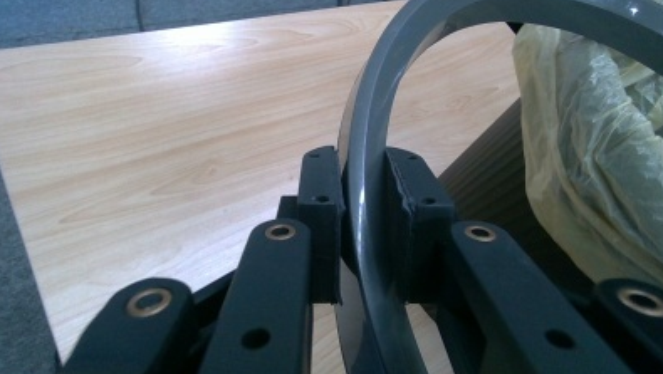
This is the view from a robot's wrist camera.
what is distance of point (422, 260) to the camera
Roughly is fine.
8 cm from the camera.
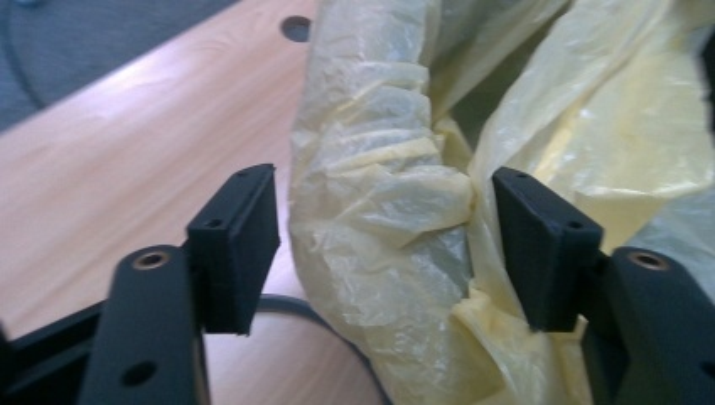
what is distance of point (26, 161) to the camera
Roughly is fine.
35 cm from the camera.
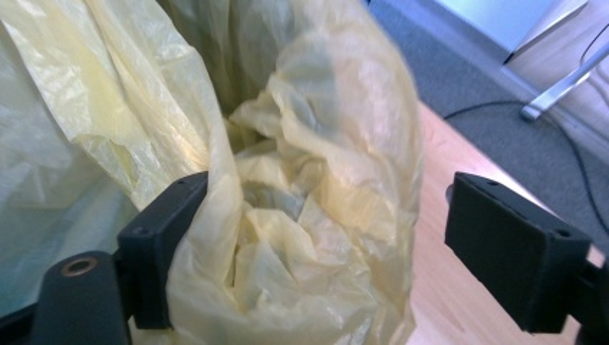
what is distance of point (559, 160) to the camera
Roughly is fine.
127 cm from the camera.
